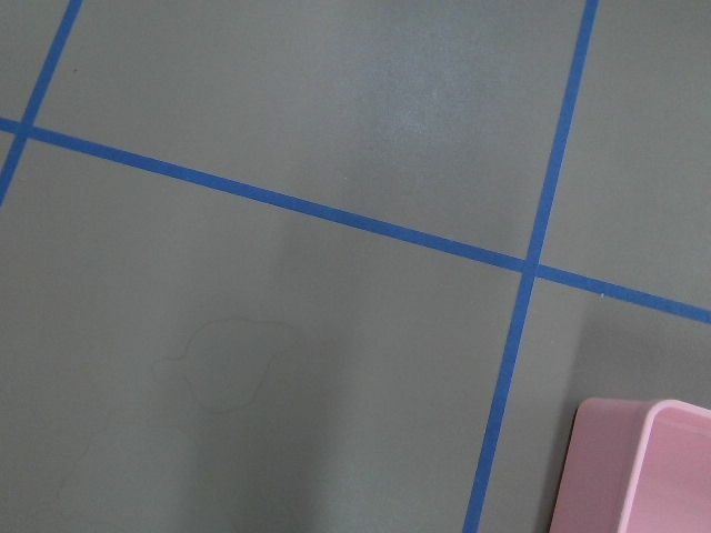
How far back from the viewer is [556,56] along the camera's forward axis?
1.338 ft

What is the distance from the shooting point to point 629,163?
39.7 cm

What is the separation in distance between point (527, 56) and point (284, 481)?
14.63 inches

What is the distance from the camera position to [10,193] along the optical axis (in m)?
0.386

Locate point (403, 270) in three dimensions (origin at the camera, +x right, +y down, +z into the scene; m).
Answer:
(0.035, 0.004, 0.383)

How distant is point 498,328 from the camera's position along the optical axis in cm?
37.9

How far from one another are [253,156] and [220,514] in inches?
10.27

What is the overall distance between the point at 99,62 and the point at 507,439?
1.379 feet

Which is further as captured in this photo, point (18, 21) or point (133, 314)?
point (18, 21)

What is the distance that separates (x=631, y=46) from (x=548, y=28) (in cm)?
6.8

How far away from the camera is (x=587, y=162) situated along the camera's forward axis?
397mm

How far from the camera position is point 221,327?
1.232 feet

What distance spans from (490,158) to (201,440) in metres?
0.299

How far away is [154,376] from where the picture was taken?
370 millimetres

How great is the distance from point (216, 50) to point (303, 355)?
248 millimetres

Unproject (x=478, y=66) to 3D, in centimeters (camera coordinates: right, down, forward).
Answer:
(9.6, -15.7, 40.6)

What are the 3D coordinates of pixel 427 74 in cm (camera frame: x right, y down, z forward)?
(5.5, -14.9, 40.4)

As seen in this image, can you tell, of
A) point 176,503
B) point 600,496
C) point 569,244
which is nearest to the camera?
point 600,496

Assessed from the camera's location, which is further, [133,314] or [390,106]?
[390,106]

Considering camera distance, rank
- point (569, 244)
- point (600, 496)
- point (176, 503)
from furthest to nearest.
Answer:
1. point (569, 244)
2. point (176, 503)
3. point (600, 496)

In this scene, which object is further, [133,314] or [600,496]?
[133,314]

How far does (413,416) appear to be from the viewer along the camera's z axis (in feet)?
1.211

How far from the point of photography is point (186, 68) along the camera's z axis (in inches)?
15.80
